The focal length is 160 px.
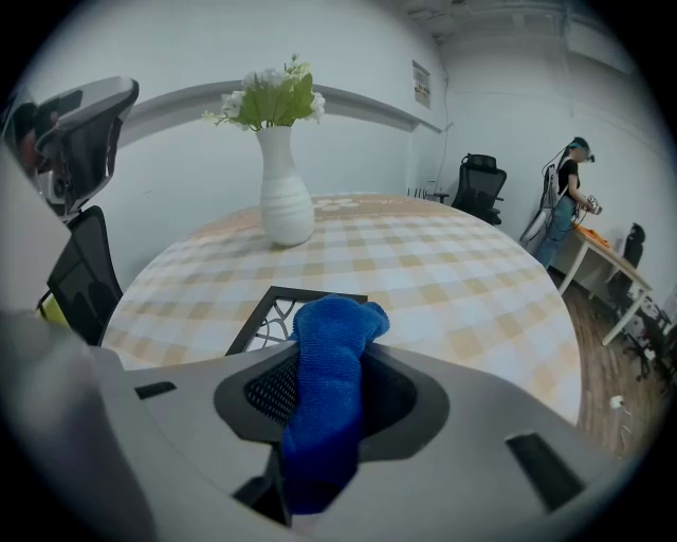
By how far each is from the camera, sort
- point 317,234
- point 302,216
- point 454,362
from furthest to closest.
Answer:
point 317,234 → point 302,216 → point 454,362

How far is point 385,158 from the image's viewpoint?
152.0 cm

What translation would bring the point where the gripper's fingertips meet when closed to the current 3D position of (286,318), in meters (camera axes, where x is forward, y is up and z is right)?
(0.041, 0.002, -0.042)

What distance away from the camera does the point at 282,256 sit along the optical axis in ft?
0.86

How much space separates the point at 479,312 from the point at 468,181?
2.02m

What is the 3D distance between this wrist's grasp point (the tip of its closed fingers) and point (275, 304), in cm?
8.1

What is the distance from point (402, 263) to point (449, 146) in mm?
2807

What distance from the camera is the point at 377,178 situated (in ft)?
5.18

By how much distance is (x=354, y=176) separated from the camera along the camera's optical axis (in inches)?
55.80

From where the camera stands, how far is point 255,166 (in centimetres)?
92.0

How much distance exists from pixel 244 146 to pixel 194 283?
1.07m

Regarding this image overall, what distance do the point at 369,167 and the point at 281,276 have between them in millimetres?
1668

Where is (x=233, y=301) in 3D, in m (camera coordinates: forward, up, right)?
(0.179, -0.045, -0.130)

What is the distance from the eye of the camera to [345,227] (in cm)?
35.4

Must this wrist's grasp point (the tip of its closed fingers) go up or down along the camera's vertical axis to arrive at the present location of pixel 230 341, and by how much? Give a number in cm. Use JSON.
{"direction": "down", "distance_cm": 2.3}

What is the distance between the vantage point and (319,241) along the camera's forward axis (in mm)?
299

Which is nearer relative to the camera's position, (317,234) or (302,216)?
(302,216)

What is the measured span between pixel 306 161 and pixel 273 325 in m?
1.31

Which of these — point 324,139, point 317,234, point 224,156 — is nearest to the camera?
point 317,234

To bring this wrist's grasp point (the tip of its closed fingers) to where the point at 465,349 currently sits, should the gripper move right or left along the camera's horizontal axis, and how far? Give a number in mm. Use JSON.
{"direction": "right", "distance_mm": 124}

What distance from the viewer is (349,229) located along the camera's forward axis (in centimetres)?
34.3

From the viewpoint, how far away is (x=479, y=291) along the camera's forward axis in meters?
0.16

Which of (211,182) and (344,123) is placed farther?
(344,123)

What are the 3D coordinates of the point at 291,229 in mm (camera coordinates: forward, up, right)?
(266, 63, -77)

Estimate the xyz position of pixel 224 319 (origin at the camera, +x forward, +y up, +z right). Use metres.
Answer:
(0.156, -0.061, -0.127)

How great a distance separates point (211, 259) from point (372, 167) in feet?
5.58

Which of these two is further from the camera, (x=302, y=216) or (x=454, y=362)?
(x=302, y=216)
